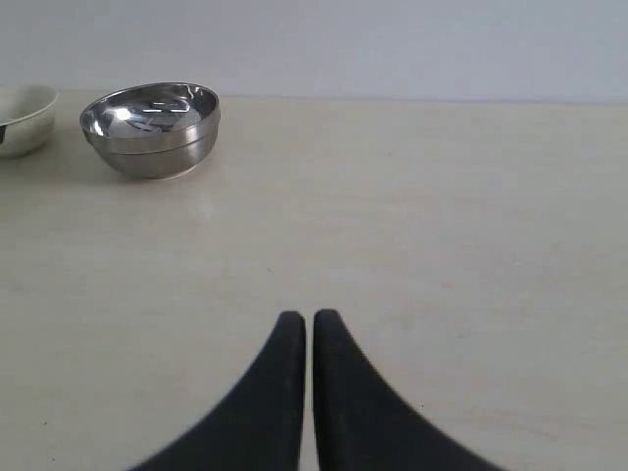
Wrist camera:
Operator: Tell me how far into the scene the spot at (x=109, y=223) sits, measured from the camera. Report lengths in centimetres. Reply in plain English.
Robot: Roughly 44.9 cm.
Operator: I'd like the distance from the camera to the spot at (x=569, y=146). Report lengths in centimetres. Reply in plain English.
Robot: About 54.1 cm from the camera.
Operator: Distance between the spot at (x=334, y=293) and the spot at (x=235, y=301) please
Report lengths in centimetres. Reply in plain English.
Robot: Close to 7.4 cm.
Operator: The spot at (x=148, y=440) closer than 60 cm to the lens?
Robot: Yes
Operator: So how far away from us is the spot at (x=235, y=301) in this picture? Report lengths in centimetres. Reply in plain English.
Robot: Maybe 36.2 cm.
